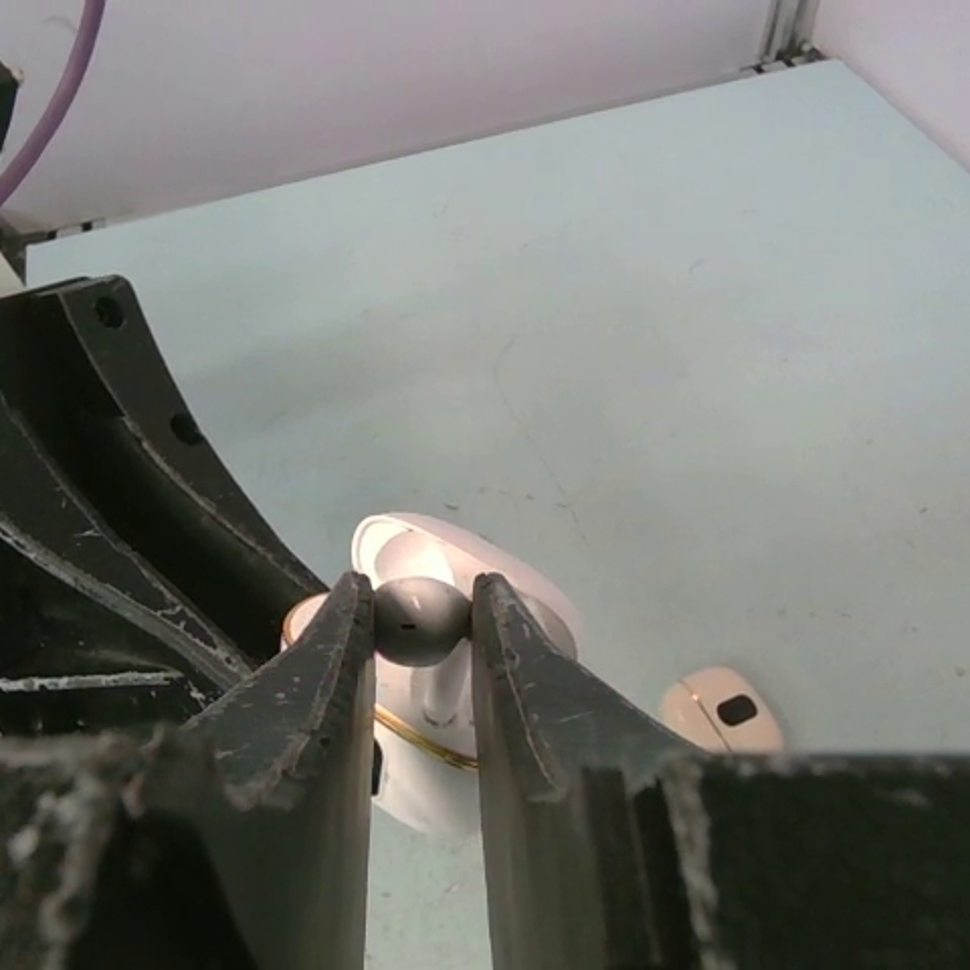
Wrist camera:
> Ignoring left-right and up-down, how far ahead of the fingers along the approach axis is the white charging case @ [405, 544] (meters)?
0.019 meters
